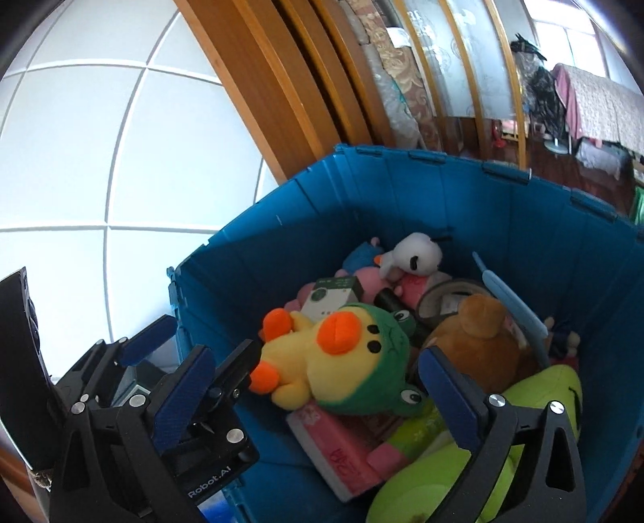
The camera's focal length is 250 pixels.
- depth of the brown plush at column 479, row 338 (m): 0.172
- lens-to-green frog hood at column 384, row 365 distance (m): 0.196
- camera depth of the surface at column 471, row 416 (m): 0.061
- 3D distance between the white-green box at column 334, row 298 and the green frog hood at column 384, row 365 (m): 0.166
- less depth (the blue plastic bin at column 258, row 266 vs the pink box at column 342, row 455): pink box
- real distance the brown plush at column 479, row 338 to the blue plastic bin at column 258, row 266 (m): 0.372
